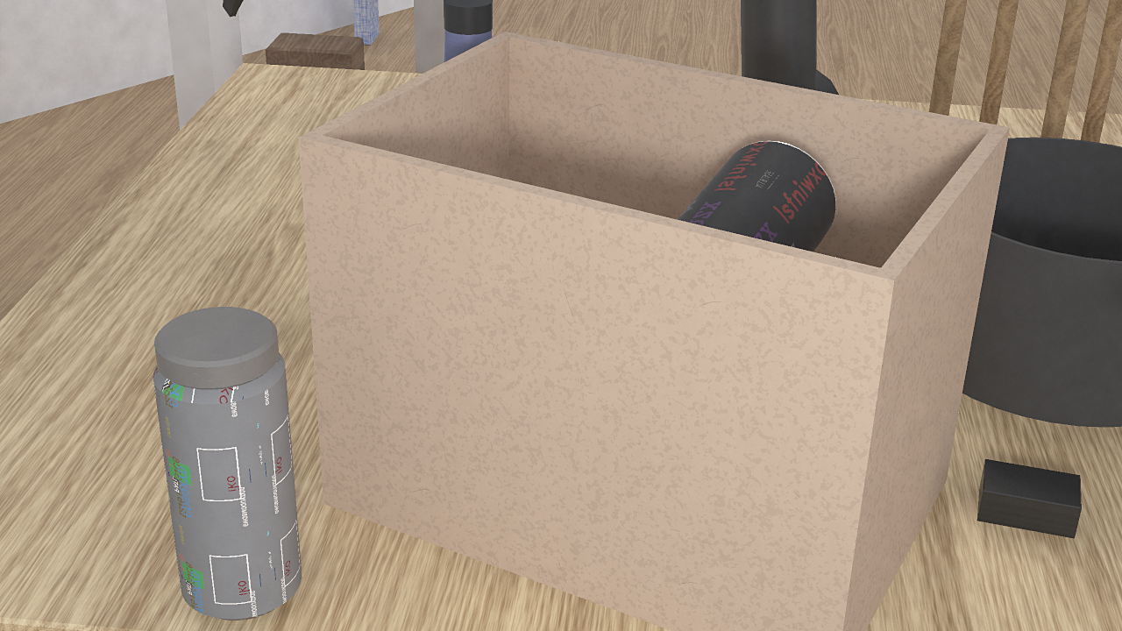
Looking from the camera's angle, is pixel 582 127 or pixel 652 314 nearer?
pixel 652 314

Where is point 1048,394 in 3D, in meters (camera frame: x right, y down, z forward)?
(0.302, 0.049, 0.901)

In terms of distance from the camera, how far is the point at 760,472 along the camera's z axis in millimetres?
663

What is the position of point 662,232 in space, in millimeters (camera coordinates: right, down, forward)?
(44, -36, 635)

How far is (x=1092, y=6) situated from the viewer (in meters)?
4.415

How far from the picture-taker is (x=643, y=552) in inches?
28.25

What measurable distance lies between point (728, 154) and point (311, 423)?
30.1cm

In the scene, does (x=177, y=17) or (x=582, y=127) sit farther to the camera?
(x=177, y=17)

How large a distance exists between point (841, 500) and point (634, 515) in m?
0.110

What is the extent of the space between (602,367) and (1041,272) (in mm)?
329

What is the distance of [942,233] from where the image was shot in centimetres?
65.7

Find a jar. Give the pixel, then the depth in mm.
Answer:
(228, 461), 678 mm

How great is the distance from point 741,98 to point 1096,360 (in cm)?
28.0

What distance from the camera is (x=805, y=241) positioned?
73.8 centimetres

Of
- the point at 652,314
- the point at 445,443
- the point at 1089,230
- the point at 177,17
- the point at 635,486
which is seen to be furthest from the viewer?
the point at 177,17

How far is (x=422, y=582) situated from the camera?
759 mm

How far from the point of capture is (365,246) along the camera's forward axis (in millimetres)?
722

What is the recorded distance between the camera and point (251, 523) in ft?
2.291
